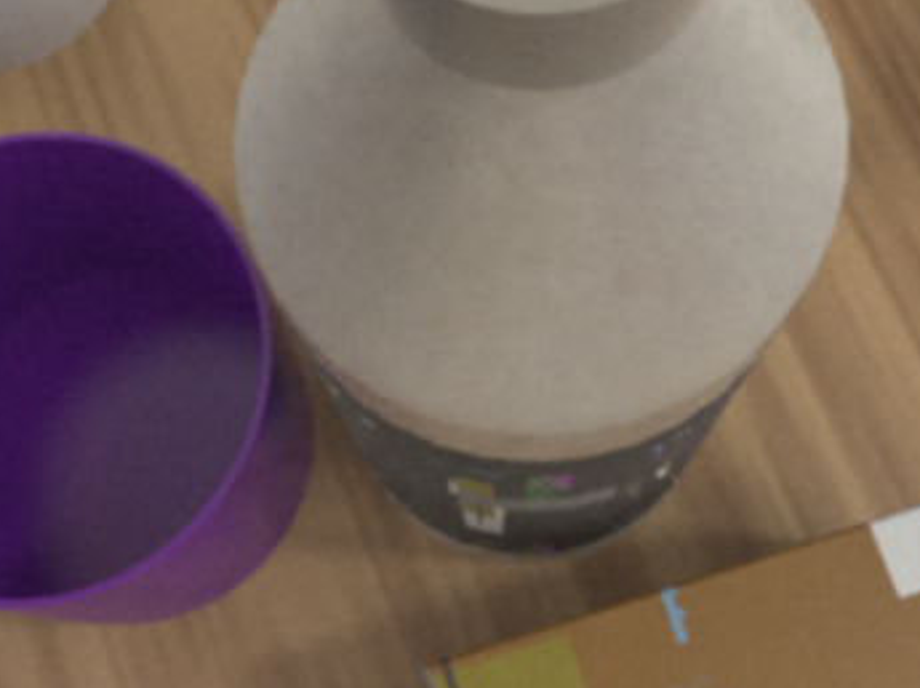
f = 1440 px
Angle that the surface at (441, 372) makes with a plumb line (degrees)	30
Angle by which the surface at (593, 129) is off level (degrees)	60
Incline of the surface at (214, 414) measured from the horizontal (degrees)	0
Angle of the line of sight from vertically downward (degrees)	15
